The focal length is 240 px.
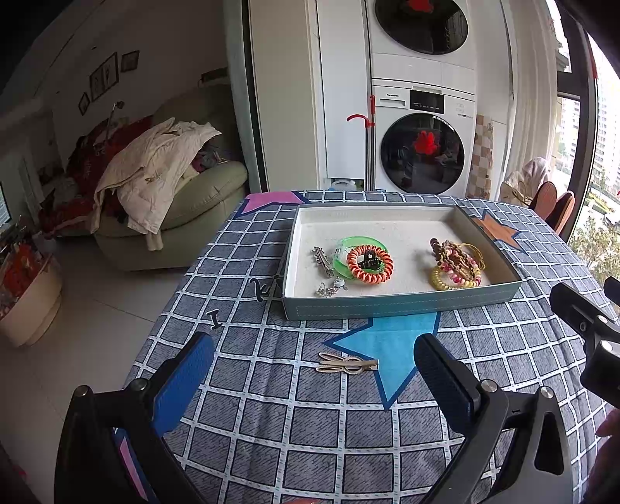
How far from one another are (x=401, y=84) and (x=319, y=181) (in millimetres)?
704

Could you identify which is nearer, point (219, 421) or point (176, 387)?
point (176, 387)

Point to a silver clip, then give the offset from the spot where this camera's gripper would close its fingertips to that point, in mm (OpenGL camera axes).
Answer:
(323, 261), offset (14, 40, -177)

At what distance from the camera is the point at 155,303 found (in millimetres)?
1031

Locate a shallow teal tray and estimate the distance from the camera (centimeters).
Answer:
[399,304], 22.8 centimeters

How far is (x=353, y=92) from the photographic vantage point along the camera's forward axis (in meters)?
1.015

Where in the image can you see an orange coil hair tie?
(369, 264)

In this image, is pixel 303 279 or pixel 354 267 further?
pixel 303 279

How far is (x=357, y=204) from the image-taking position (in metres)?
0.387

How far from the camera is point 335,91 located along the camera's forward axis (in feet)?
3.373

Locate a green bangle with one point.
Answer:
(349, 243)

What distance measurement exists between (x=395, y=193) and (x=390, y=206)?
12.9cm

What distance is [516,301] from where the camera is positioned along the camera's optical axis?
22.9 centimetres

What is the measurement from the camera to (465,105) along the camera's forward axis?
34.22 inches

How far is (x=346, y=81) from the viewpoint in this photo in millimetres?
980

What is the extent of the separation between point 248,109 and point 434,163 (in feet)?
3.300

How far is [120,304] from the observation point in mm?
1030

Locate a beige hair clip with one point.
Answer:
(347, 363)

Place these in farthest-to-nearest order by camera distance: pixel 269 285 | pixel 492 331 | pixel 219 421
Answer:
pixel 269 285, pixel 492 331, pixel 219 421

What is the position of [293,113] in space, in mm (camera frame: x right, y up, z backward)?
(-85, 661, -890)

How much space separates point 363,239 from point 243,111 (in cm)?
98.5

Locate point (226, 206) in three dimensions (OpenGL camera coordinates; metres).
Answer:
(-0.366, 0.252, -0.953)
